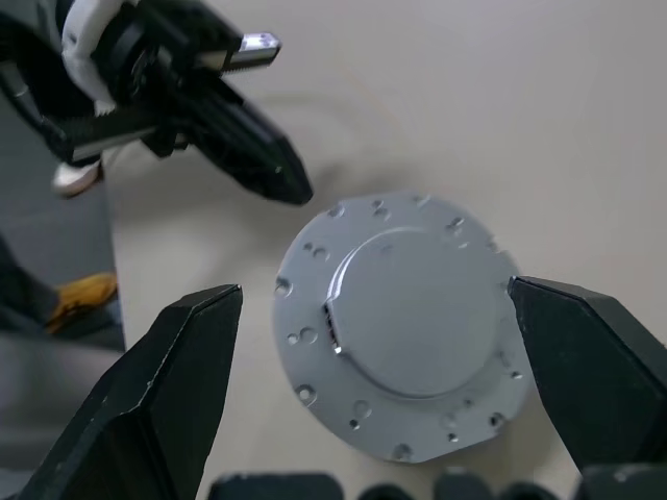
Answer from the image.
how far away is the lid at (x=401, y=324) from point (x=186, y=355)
approx 0.068 meters

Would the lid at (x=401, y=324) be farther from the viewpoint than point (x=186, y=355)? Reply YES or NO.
YES

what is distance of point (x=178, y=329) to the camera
I'd say 0.071 meters.

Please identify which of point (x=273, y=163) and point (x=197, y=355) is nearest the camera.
Point (x=197, y=355) is nearer the lens.

